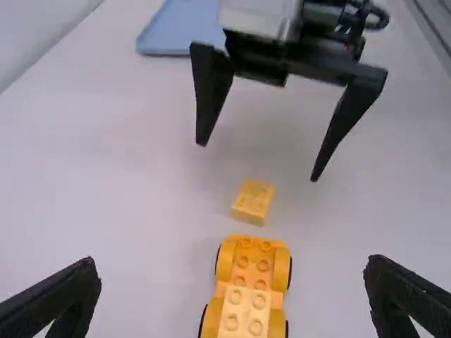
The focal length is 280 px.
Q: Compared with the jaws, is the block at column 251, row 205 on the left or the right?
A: right
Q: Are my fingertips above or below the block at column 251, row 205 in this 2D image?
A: below
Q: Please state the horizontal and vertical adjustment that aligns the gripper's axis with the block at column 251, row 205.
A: right by 0.7 inches, down by 2.7 inches
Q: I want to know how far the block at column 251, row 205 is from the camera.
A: roughly 10.1 inches
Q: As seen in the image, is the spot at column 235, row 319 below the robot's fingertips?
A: yes
